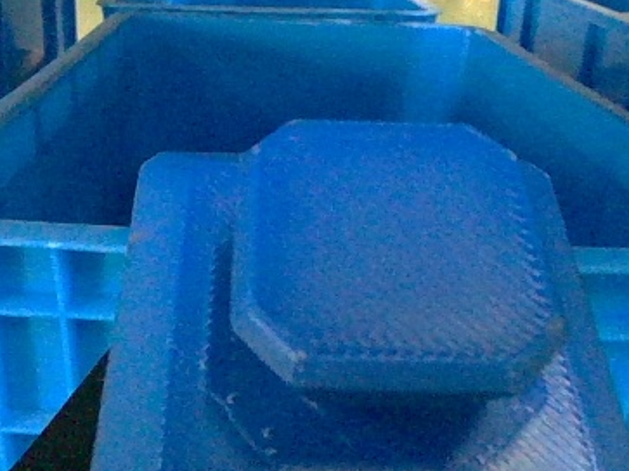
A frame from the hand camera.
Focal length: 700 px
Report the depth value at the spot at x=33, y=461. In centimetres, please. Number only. 6.6
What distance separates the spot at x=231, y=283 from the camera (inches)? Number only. 2.7
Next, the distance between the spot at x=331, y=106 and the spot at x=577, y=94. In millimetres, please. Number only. 252
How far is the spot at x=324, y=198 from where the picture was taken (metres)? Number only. 0.067
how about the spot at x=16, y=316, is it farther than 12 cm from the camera Yes
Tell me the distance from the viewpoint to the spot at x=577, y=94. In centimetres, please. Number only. 41.2
